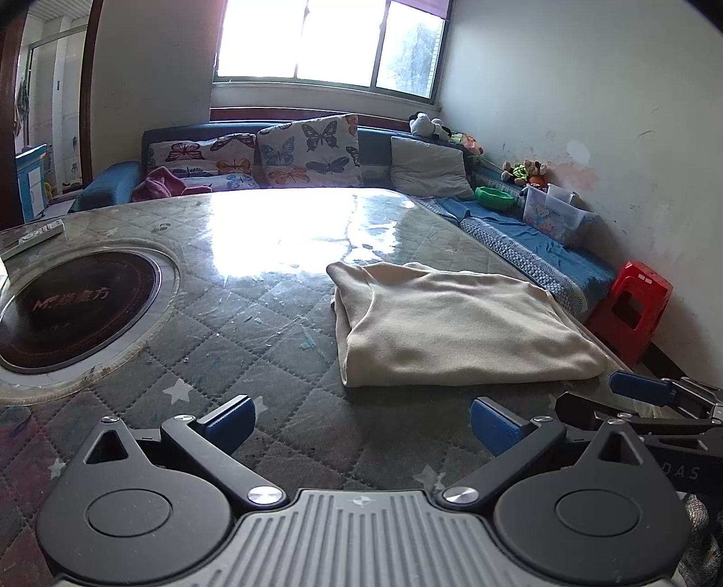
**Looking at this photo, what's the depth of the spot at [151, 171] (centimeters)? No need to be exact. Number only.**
142

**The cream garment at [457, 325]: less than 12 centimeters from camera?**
No

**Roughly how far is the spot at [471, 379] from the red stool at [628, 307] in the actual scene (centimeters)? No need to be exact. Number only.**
169

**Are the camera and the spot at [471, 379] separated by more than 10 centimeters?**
Yes

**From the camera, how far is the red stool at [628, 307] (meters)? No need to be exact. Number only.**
1.34

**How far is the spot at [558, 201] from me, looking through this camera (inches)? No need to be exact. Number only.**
64

